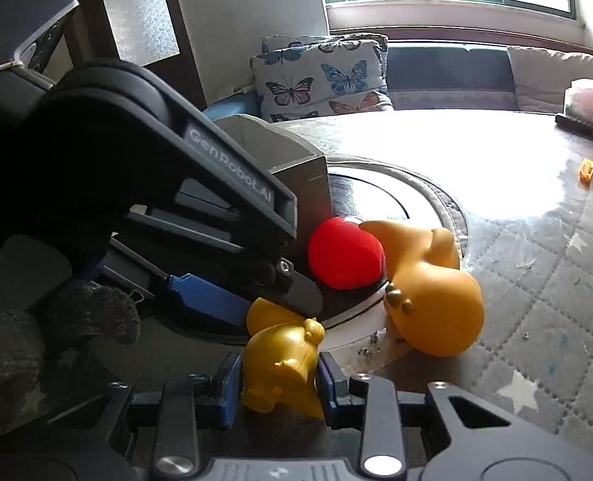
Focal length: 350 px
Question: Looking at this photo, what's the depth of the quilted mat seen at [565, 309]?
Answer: 16.9 cm, roughly.

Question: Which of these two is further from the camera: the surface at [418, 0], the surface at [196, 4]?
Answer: Farther: the surface at [418, 0]

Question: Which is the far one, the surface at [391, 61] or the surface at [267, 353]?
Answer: My answer is the surface at [391, 61].

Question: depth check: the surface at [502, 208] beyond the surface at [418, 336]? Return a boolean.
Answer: True

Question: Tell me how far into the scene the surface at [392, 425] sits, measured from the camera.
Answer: About 6.8 cm.

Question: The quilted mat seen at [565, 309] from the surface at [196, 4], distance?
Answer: 212.9 cm

